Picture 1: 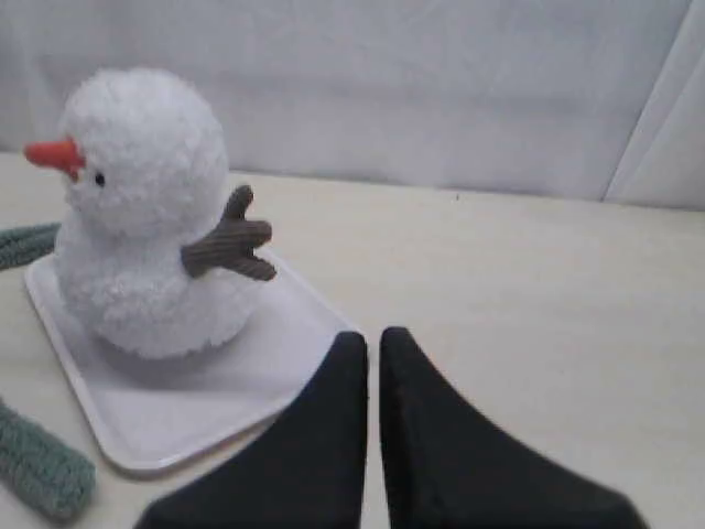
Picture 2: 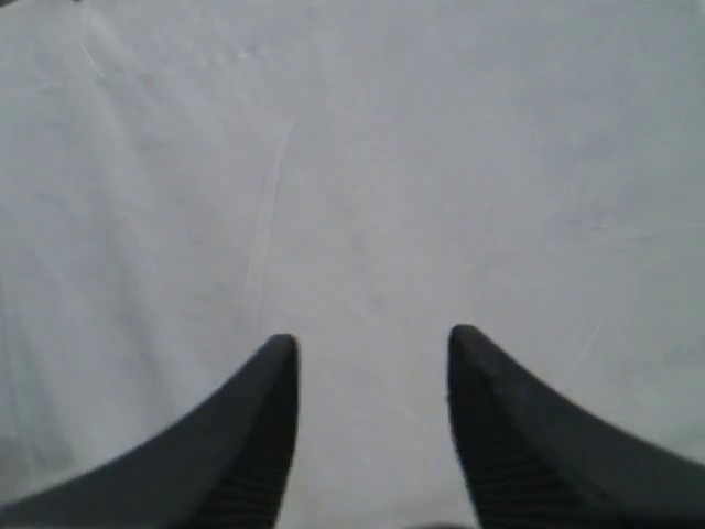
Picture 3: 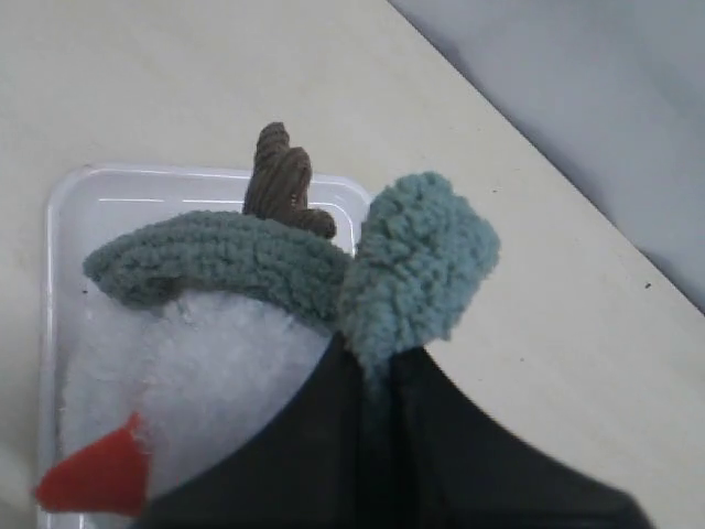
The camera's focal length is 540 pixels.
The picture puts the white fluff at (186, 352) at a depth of 13.1 centimetres.
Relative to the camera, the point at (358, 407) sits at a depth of 9.2 centimetres.
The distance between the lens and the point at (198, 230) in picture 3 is 13.3 centimetres.
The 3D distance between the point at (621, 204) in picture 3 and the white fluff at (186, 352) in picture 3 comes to 45.7 centimetres.
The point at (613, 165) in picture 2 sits 61.3 centimetres from the camera.
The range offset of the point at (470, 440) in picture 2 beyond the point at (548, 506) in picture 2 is 3.9 centimetres.
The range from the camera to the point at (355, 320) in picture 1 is 45.9 centimetres.
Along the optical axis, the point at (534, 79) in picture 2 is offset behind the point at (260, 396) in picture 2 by 54.7 centimetres.
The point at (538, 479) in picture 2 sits 6.7 centimetres from the camera.
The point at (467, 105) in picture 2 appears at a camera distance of 66.5 centimetres.
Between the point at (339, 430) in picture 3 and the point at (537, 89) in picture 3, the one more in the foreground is the point at (339, 430) in picture 3.
